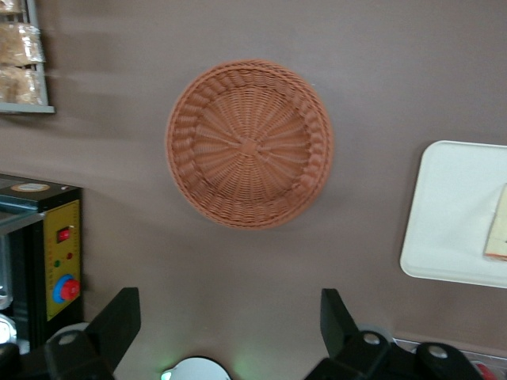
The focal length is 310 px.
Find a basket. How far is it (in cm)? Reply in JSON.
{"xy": [249, 138], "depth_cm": 56.7}
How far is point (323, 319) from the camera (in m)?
0.141
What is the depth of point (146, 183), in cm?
62.9
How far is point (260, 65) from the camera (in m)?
0.497
